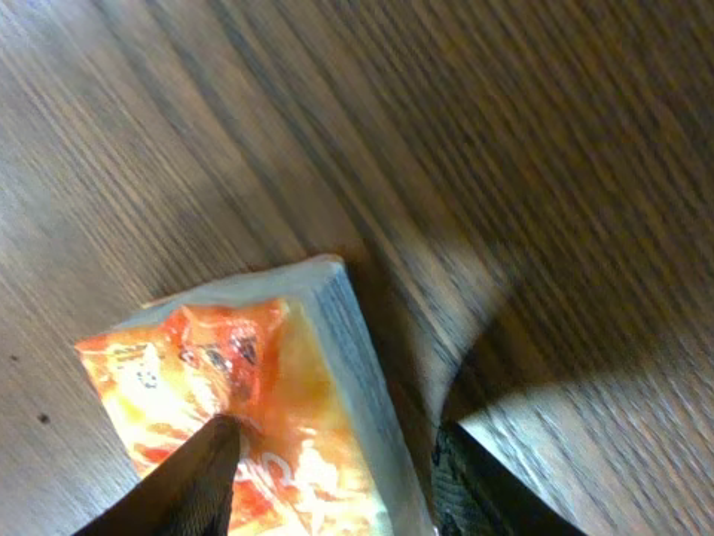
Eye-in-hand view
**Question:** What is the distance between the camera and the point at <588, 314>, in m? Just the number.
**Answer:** 0.090

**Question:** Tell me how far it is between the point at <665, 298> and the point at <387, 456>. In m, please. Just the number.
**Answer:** 0.058

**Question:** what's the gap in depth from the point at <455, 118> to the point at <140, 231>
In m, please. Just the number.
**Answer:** 0.023

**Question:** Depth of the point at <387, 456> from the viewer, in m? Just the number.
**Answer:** 0.095

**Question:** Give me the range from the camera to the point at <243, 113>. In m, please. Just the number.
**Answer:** 0.094

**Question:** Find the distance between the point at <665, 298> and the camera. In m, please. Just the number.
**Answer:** 0.086

